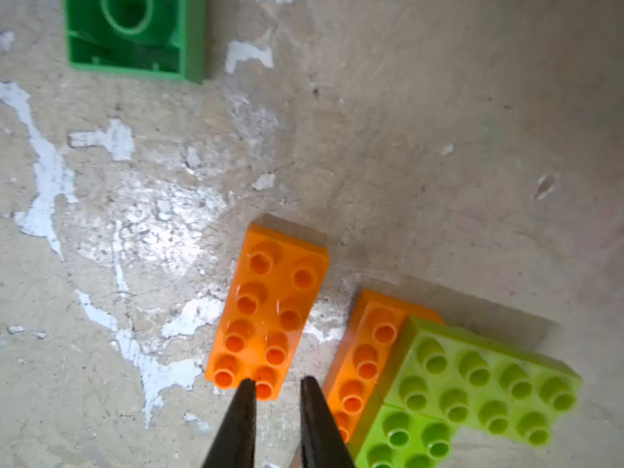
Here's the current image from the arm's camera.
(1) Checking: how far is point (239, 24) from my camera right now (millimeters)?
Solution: The depth is 93 mm.
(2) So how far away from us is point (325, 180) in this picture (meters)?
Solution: I'd say 0.111 m.
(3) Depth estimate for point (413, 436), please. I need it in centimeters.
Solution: 12.5 cm or so.
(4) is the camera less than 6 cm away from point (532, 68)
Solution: nope
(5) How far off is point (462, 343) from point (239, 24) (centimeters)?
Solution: Close to 12.5 cm.
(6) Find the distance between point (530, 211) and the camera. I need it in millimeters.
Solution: About 122 mm from the camera.
